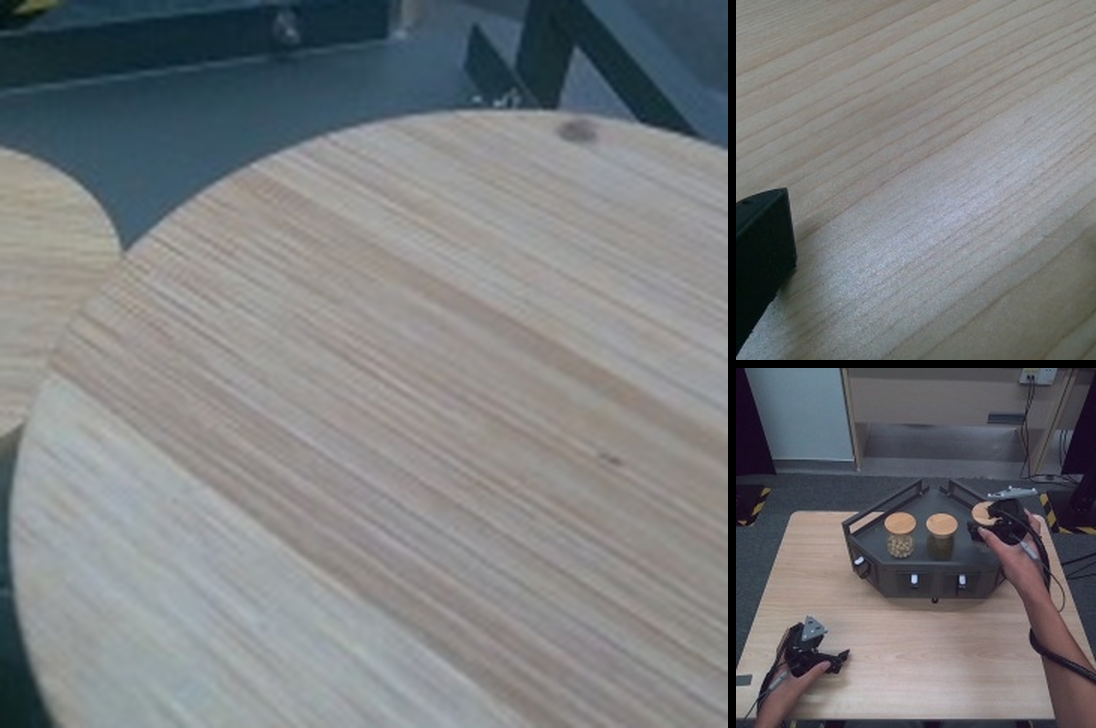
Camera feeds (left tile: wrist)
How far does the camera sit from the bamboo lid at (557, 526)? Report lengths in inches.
about 2.7 inches

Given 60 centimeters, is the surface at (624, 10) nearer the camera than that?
yes

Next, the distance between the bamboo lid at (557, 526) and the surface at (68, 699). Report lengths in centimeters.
about 3.5 centimeters

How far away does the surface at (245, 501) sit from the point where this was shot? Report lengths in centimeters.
about 7.0 centimeters

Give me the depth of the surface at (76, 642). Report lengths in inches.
about 2.5 inches

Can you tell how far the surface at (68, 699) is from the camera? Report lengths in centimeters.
about 6.2 centimeters

